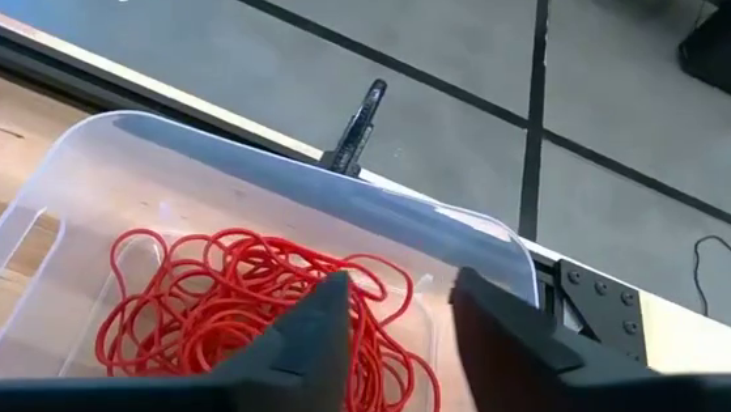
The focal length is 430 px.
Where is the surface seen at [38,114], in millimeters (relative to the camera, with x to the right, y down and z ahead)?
(-185, -52, 239)

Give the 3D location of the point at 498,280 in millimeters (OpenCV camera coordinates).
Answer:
(70, 40, 224)

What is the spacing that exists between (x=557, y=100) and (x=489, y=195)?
0.779 metres

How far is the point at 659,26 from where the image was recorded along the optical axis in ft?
8.921

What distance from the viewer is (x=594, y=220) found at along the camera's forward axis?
1623 millimetres

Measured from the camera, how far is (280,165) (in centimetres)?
17.9

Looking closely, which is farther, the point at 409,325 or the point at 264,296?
the point at 409,325

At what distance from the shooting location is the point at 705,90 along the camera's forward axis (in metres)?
2.468

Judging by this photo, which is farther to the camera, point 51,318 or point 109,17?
point 109,17

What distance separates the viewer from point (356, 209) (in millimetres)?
204

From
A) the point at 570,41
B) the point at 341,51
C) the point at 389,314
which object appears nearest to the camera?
the point at 389,314

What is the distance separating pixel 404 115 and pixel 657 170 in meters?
1.235

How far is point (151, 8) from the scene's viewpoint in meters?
1.488

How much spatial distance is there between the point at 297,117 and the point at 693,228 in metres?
1.702

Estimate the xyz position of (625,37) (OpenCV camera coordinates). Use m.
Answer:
(1.536, -0.996, 2.509)

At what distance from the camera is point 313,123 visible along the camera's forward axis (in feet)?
4.720

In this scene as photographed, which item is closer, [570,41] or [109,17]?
[109,17]

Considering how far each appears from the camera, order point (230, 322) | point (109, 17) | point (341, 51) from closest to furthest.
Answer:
point (230, 322) < point (109, 17) < point (341, 51)

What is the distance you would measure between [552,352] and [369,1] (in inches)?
81.23

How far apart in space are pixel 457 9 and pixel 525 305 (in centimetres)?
228.0

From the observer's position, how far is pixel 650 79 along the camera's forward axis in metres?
2.342

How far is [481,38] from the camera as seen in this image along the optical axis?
2.024 metres

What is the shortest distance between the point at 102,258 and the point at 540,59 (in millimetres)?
2257
